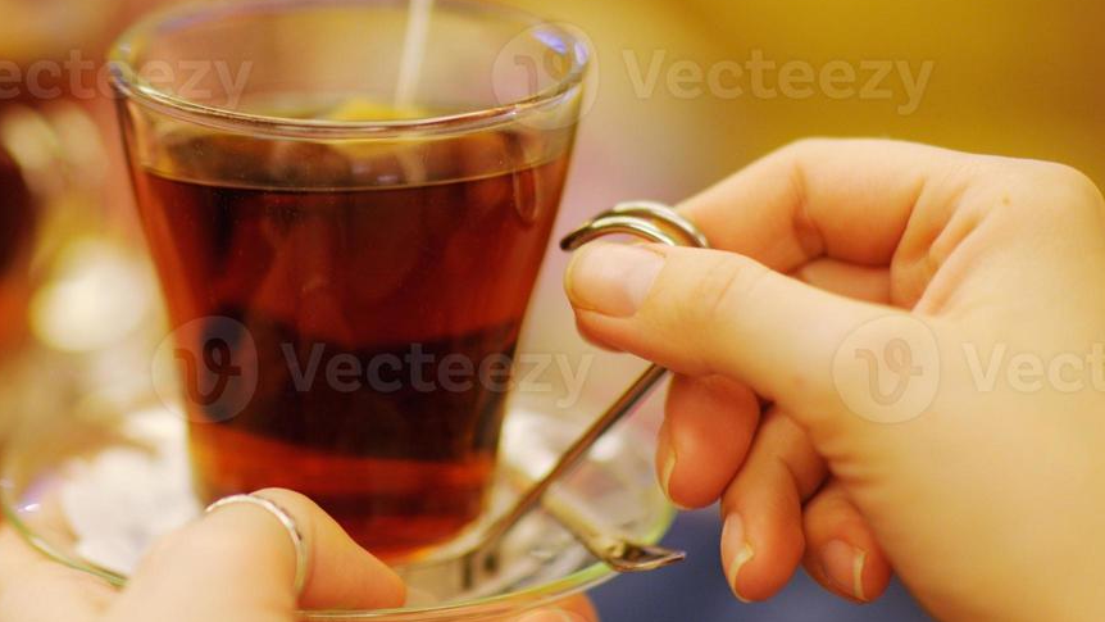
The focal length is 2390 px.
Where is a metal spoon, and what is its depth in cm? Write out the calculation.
Location: (623, 404)
Edge pixels: (571, 529), (650, 201)
Size in the image = sqrt((650 - 571)^2 + (529 - 201)^2) = 337 px
Real size ≈ 5.3 cm
Depth = focal length * real size / size in the image = 2390 * 5.3 / 337 = 37.6 cm
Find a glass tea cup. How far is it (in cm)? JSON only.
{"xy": [346, 234], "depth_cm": 37.2}
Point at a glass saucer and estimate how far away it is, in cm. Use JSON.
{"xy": [151, 491], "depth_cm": 40.7}
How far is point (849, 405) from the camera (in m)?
0.35
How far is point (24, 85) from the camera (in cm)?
50.0
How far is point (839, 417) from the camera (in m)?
0.35
